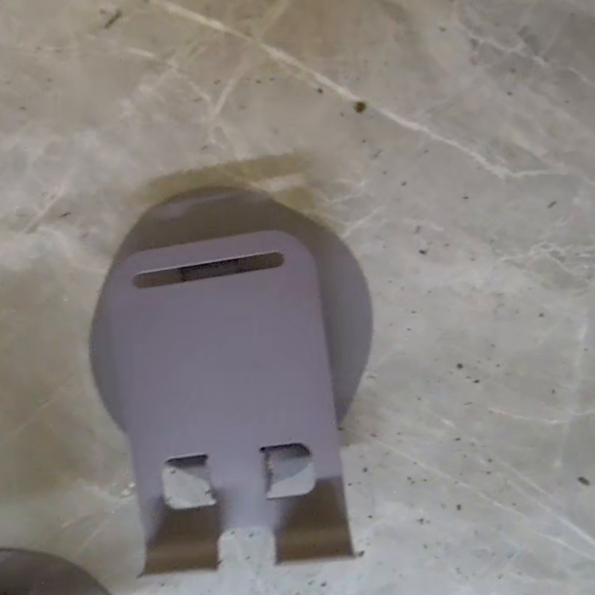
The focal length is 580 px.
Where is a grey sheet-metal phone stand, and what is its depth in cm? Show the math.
Pixel: (211, 335)
Edge pixels: (118, 421), (335, 388)
Apparent size = sqrt((335 - 118)^2 + (421 - 388)^2) = 219 px
Real size: about 6.3 cm
Distance from the camera = focal length * real size / apparent size = 580 * 6.3 / 219 = 16.7 cm
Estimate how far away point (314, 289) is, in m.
0.159
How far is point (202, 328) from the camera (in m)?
0.164
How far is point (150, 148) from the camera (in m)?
0.180
